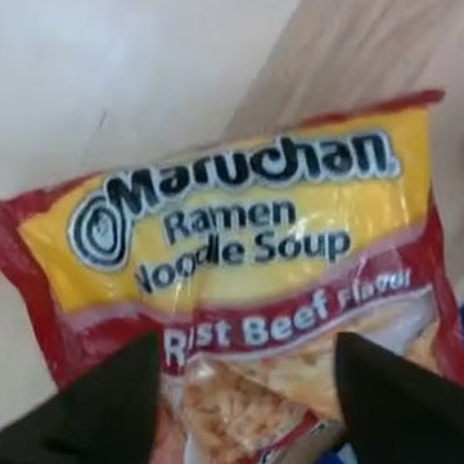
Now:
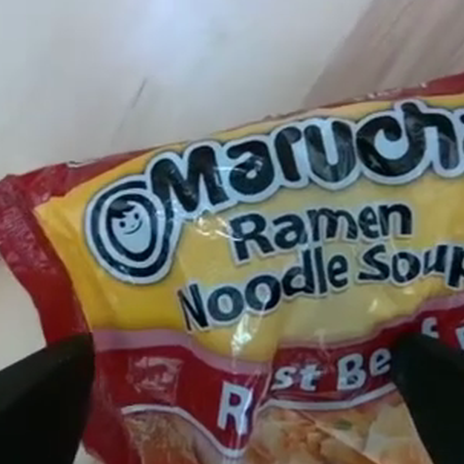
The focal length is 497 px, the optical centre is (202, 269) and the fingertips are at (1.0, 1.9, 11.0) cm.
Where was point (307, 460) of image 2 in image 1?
[230, 391]
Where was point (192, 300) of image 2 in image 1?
[142, 276]
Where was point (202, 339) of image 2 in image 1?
[151, 303]
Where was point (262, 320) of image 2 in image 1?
[188, 284]
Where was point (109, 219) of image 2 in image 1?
[89, 227]
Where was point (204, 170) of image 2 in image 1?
[143, 183]
